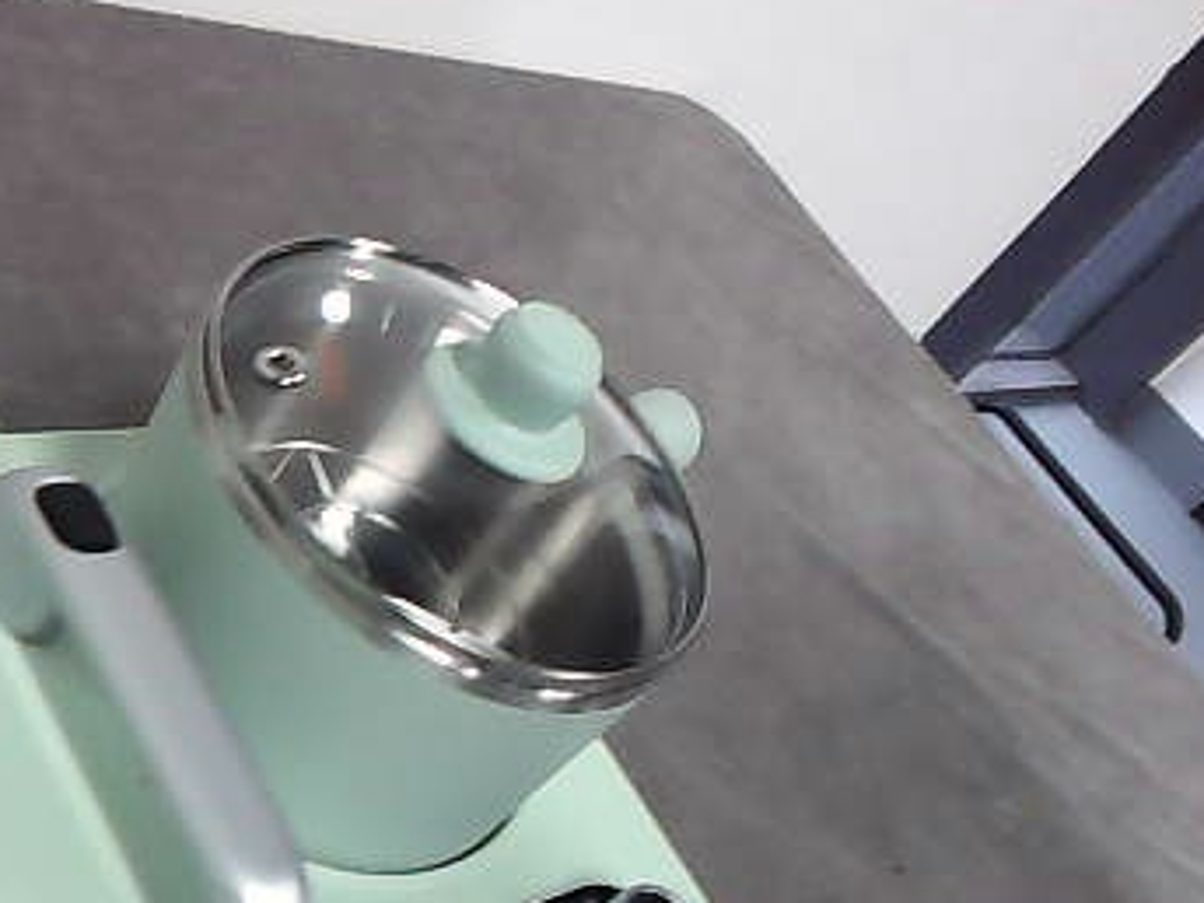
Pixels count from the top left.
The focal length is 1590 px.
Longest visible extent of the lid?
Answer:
15.3 cm
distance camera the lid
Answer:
42.3 cm
